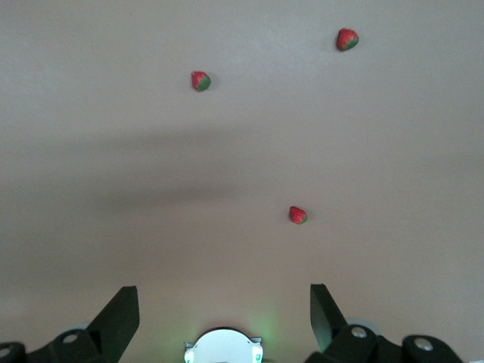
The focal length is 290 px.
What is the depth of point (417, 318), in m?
0.706
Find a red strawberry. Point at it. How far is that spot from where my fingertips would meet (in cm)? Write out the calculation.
Where the fingertips would meet: at (224, 289), depth ≈ 16.4 cm
Red strawberry: at (346, 41), depth ≈ 48.2 cm
Forward = object depth - fingertip depth = 48.2 - 16.4 = 31.8 cm
Right of the fingertips ≈ 18.1 cm
Down from the fingertips ≈ -29.5 cm
Straight-line distance = √(forward² + right² + down²) = √(31.8² + 18.1² + (-29.5)²) = 47.0 cm
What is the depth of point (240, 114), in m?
0.537
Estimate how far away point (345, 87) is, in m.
0.526
